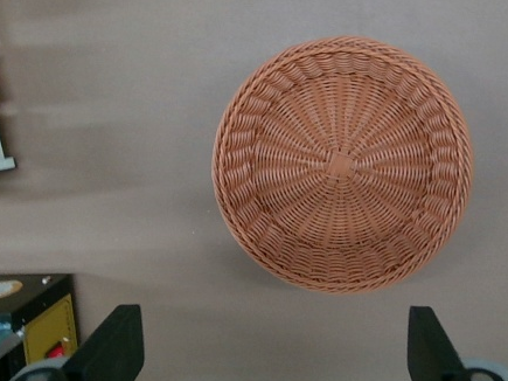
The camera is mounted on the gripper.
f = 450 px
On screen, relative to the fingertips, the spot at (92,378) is lower.
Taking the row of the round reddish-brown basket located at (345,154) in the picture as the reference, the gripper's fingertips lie below it.
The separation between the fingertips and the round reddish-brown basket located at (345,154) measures 39.6 cm.
